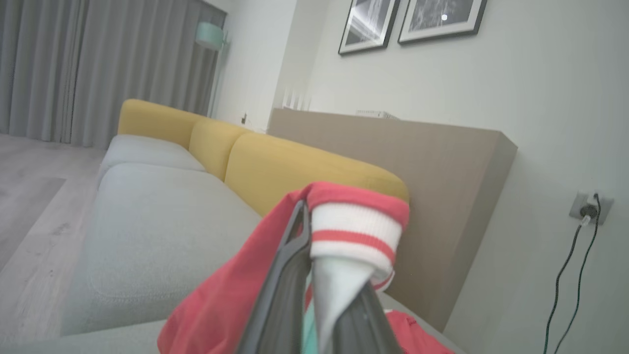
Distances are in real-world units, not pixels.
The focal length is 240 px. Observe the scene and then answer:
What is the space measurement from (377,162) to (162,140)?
79.87 inches

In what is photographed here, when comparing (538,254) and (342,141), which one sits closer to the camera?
(538,254)

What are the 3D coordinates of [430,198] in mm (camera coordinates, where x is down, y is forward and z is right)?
(39, 863, 419)

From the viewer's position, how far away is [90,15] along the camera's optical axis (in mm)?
2415

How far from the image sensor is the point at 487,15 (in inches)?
40.27

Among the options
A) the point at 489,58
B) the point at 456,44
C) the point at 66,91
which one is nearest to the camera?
the point at 489,58

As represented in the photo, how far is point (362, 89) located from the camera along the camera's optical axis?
154.6 centimetres

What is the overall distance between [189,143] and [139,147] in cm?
86.9

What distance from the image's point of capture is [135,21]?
266.5 centimetres

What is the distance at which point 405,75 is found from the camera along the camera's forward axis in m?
1.317

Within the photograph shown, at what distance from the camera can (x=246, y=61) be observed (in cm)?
240.6

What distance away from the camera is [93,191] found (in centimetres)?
158.9

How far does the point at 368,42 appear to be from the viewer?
1515 mm

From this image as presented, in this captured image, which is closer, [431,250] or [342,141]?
[431,250]

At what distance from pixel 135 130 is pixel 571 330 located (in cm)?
311.4

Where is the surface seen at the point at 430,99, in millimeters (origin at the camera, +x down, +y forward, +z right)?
(-444, 1189, 581)

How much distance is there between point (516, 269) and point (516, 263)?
0.019m

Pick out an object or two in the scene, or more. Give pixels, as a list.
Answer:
- garment (354, 231)
